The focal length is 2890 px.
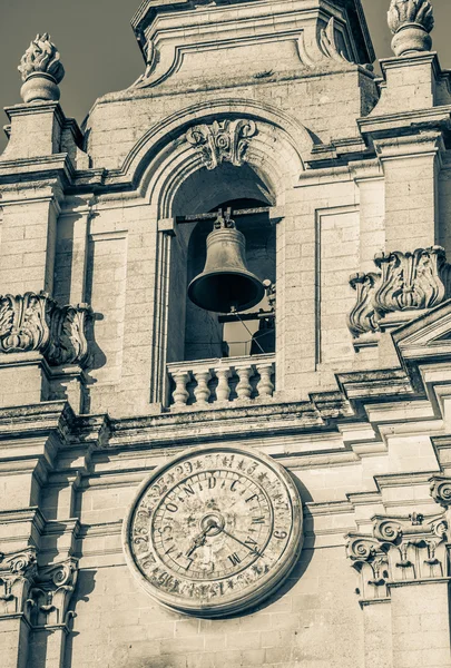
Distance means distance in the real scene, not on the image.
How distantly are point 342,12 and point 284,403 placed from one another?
6.07m

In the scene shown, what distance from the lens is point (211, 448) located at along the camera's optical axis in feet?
102

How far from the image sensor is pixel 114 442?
31375 mm

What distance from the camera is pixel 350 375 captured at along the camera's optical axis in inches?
1201

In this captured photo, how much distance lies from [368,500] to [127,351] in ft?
11.9

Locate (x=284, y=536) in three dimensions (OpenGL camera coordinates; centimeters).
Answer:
(62, -213, -3039)

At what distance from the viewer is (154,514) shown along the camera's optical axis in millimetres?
30891

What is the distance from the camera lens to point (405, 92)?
33.1 meters

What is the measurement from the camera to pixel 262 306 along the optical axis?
115 ft

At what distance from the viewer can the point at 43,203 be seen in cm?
3334

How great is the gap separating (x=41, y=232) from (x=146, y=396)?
2568mm

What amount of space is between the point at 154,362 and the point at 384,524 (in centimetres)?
383

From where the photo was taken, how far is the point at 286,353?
105 ft

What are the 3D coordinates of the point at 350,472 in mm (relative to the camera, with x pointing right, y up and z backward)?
(1328, -1477, -30734)

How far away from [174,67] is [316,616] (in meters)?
7.93

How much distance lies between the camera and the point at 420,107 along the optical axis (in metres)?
32.8

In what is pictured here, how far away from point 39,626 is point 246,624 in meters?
2.19

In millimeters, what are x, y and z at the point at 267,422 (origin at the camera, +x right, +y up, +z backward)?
(457, -956, -31156)
